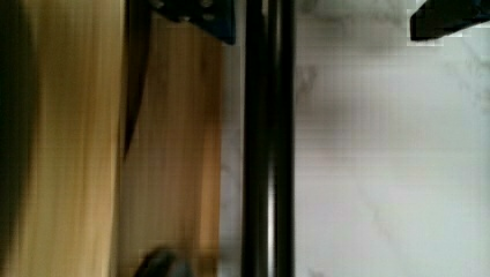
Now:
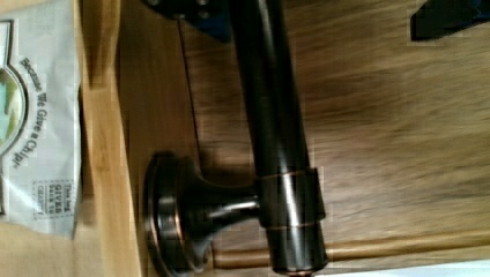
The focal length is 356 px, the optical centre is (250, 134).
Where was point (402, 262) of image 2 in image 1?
out of view
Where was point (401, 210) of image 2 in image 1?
out of view
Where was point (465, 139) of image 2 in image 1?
out of view
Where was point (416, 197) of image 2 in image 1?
out of view
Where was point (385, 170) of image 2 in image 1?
out of view
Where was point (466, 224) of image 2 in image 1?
out of view
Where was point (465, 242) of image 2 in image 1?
out of view
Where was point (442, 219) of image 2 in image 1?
out of view
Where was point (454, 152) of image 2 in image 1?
out of view
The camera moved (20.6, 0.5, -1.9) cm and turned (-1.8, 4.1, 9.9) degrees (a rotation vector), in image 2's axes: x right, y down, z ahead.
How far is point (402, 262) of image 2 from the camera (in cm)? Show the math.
Match in image 1: out of view, so can't triangulate
Depth ≈ 19.2 cm
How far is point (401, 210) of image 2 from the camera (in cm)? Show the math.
Match in image 1: out of view, so can't triangulate
Depth ≈ 19.5 cm
